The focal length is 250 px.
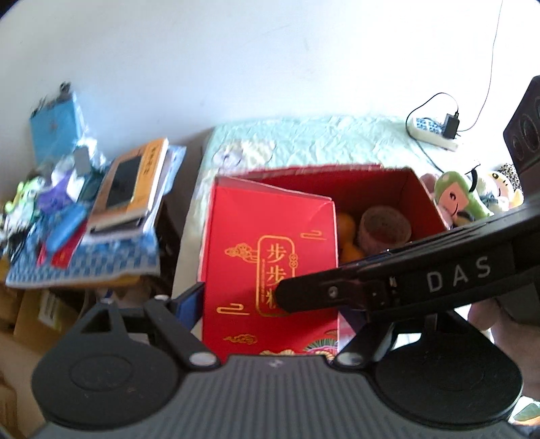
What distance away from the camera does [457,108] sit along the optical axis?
54.4cm

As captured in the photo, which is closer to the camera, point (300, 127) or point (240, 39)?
point (240, 39)

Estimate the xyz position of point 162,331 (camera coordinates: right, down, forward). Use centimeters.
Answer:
(-3.8, 3.6, 7.0)

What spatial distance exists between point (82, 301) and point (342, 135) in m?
1.075

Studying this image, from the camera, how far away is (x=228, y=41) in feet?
1.567

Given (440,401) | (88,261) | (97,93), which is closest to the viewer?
(440,401)

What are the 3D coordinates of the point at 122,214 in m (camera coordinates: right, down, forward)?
(-0.315, -0.016, 0.436)

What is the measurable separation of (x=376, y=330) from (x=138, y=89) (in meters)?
0.748

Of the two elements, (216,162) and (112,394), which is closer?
(112,394)

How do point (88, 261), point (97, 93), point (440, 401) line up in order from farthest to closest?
1. point (97, 93)
2. point (88, 261)
3. point (440, 401)

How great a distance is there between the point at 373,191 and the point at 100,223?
53.3 cm

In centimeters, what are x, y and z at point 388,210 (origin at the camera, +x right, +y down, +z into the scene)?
(17.7, -2.0, 37.1)

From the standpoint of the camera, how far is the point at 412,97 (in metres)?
0.561

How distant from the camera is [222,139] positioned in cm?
62.8

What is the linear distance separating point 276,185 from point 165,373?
30.1 cm

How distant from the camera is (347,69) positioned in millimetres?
526

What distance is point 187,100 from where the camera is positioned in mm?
594

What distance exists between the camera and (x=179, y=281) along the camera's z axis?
37.1cm

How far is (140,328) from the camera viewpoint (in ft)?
0.266

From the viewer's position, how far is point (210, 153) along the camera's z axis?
59.2 cm

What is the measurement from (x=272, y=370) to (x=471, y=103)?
0.875 meters

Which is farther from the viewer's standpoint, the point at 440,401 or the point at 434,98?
the point at 434,98

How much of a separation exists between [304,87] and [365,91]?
0.549 feet
